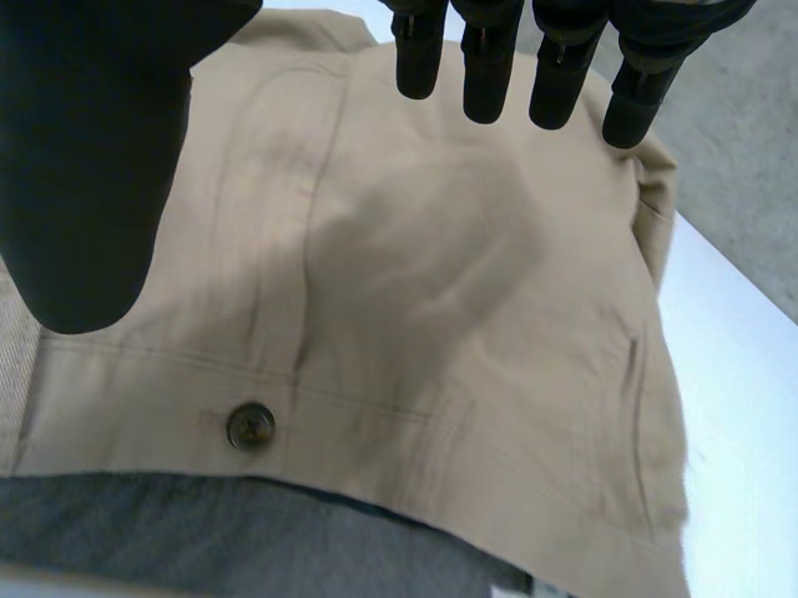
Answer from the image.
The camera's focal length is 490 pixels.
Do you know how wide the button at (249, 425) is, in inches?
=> 0.7 inches
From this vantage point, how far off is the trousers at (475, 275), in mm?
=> 246 millimeters
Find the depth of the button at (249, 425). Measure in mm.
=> 179 millimeters
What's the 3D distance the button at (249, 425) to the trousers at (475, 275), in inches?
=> 5.0 inches
